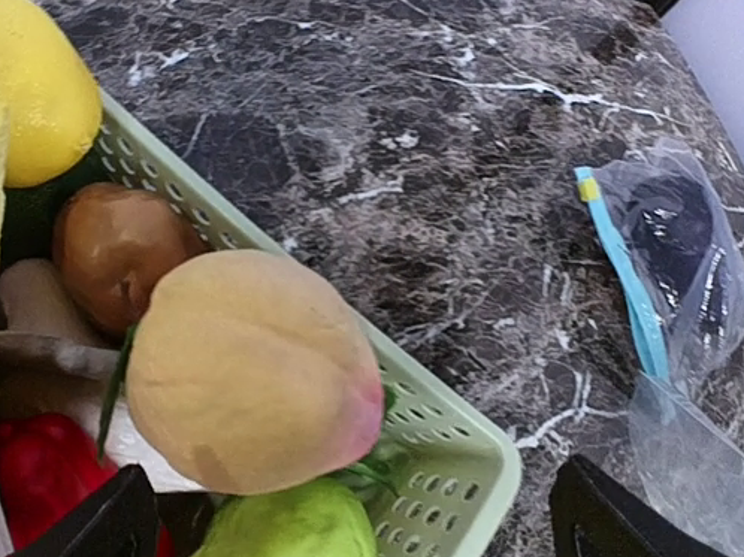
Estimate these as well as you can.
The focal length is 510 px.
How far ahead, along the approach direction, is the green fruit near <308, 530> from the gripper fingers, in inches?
about 1.4 in
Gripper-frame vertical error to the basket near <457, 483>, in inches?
3.5 in down
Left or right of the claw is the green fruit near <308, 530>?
left
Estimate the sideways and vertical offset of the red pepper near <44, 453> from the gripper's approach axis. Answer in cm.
9.7 cm to the left, 3.2 cm down
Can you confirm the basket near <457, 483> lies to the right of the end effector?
yes
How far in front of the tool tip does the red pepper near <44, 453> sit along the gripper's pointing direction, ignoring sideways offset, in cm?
about 2.7 cm
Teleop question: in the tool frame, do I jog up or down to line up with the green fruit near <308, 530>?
down
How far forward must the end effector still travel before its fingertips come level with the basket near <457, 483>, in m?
about 0.069 m
